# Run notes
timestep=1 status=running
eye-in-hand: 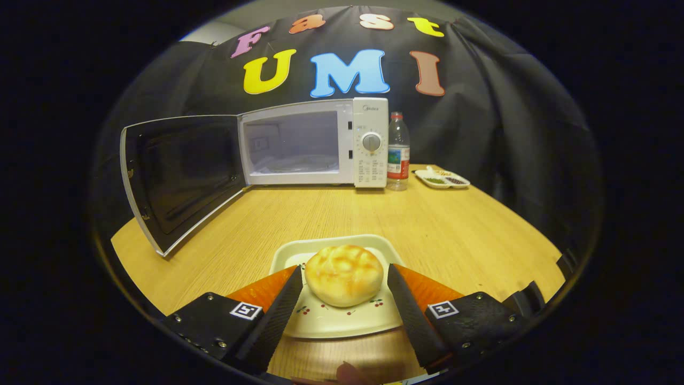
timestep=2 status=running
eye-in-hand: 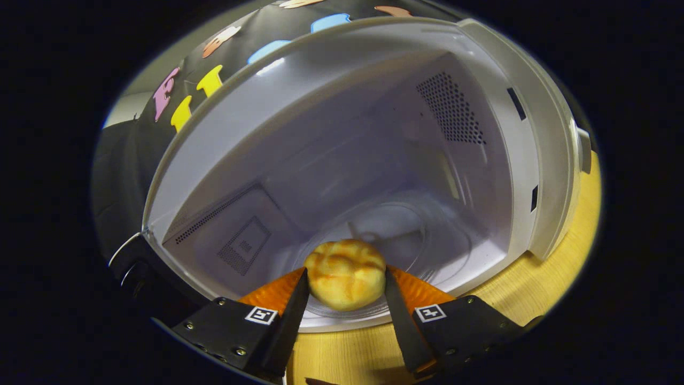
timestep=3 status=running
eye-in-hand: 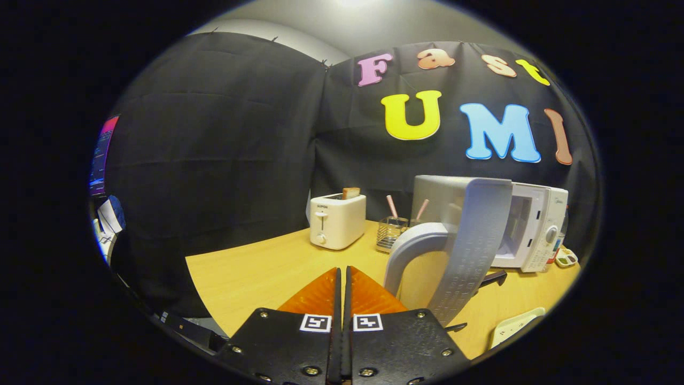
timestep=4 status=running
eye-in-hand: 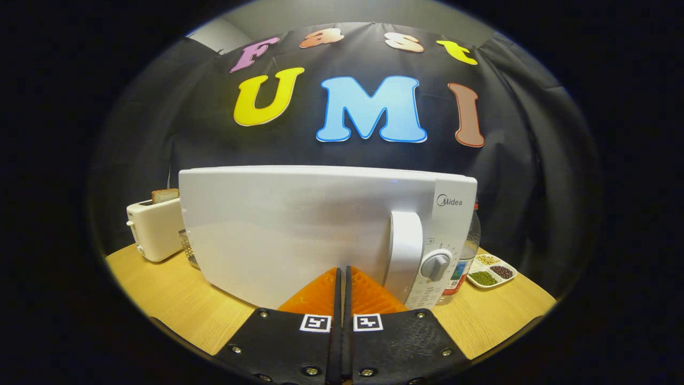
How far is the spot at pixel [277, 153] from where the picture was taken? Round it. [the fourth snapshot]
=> about 0.54 m
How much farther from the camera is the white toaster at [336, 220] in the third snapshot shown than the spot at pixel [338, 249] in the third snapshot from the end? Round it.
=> 0.34 m
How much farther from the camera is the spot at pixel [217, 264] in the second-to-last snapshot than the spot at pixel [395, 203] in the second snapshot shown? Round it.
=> 0.07 m
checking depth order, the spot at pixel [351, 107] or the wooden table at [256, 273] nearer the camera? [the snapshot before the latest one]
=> the wooden table at [256, 273]
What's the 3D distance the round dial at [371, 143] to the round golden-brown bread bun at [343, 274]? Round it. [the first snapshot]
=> about 0.31 m
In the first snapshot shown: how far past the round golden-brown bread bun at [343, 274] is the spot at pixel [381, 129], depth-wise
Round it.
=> about 0.21 m
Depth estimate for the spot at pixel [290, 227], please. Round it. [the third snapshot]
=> about 0.95 m
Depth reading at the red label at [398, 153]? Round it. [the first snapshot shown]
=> about 0.40 m
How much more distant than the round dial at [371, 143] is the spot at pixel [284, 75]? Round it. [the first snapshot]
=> about 0.22 m
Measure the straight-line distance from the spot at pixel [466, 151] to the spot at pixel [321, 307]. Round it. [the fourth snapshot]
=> about 0.62 m
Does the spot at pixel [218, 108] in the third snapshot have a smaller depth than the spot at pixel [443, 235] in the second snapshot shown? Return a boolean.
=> false
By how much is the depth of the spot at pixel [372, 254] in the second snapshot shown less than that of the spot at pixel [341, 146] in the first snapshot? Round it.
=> 0.28 m
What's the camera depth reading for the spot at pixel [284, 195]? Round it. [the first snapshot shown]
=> about 0.43 m
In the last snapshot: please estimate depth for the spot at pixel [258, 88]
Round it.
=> about 0.51 m
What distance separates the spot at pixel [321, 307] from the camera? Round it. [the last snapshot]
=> about 0.08 m
